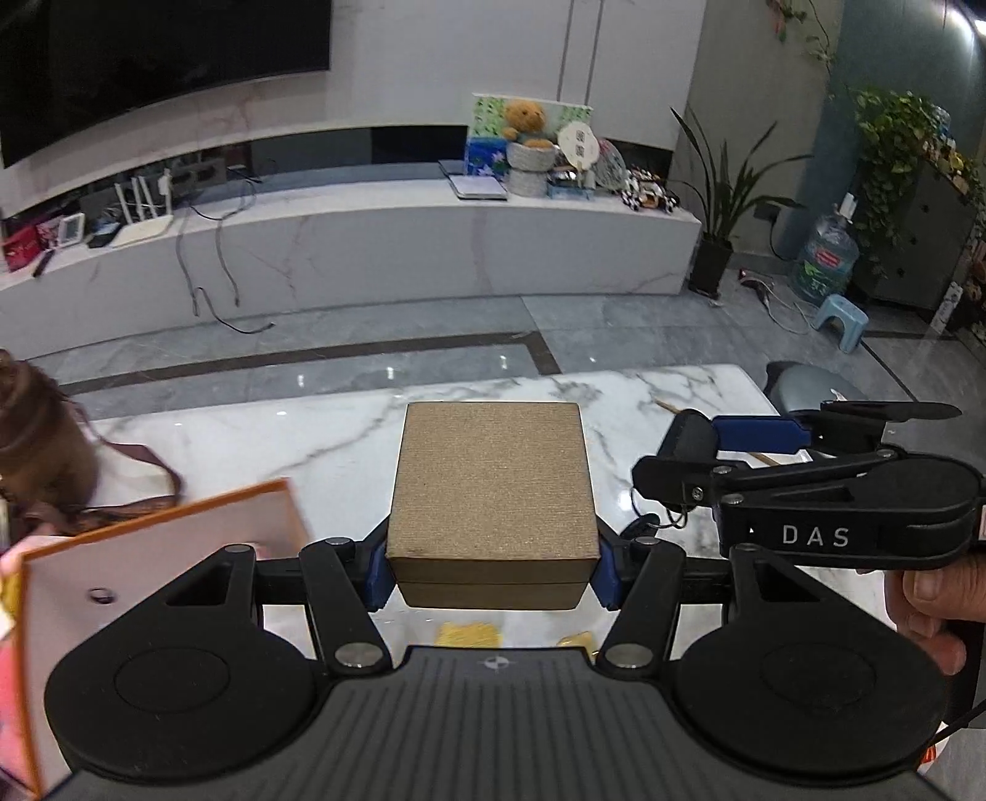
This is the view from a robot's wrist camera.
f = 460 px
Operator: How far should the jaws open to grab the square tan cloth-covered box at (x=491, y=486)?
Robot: Around 2.2 inches.
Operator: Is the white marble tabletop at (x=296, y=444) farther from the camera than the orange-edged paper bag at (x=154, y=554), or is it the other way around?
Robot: The white marble tabletop.
